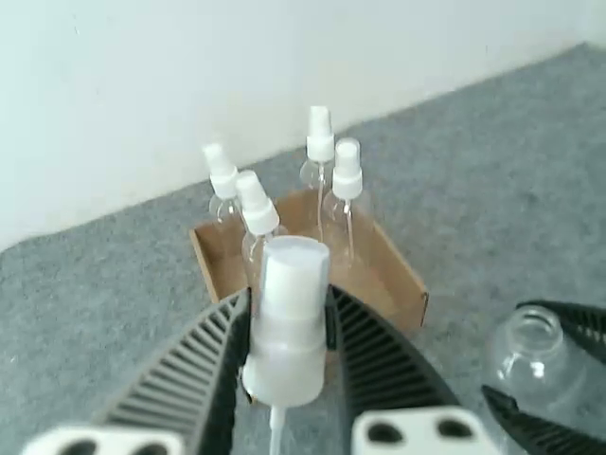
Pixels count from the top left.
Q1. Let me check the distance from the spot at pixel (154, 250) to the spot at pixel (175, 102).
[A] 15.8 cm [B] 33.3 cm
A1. [A] 15.8 cm

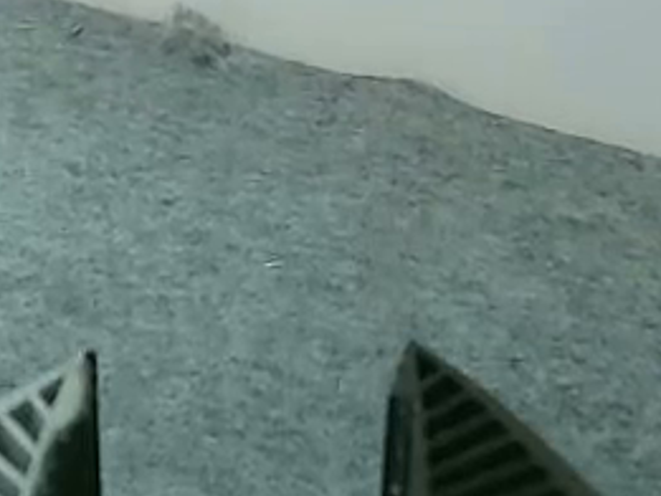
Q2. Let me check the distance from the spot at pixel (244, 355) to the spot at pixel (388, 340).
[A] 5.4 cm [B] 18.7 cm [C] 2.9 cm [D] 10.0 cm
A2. [A] 5.4 cm

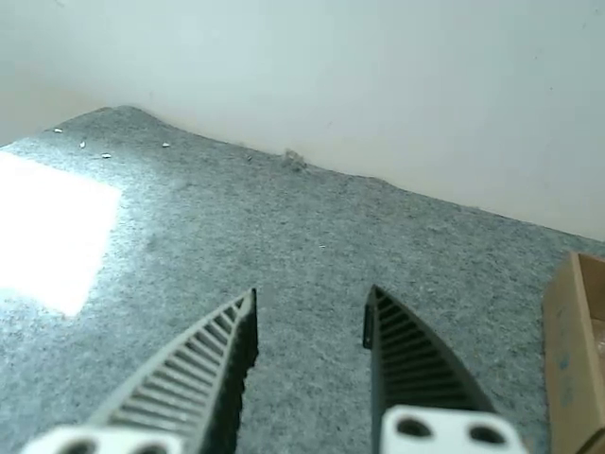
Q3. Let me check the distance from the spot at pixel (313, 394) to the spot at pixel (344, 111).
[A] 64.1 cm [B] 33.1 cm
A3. [B] 33.1 cm

